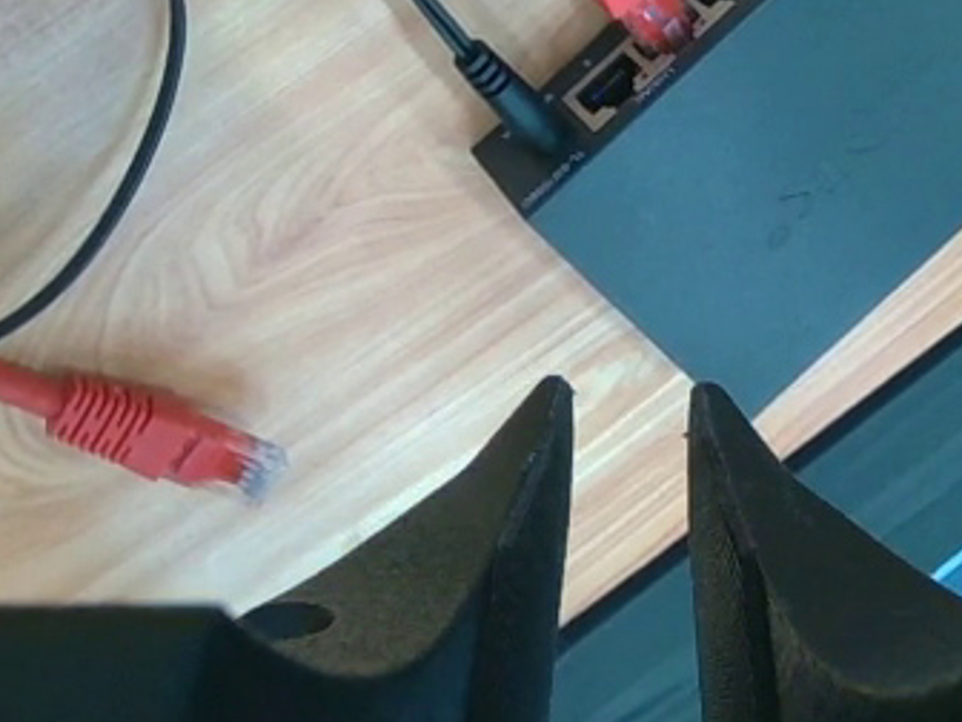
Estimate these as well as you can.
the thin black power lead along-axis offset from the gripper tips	6.4cm
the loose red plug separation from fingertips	10.2cm
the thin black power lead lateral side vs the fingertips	left
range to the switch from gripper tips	11.6cm
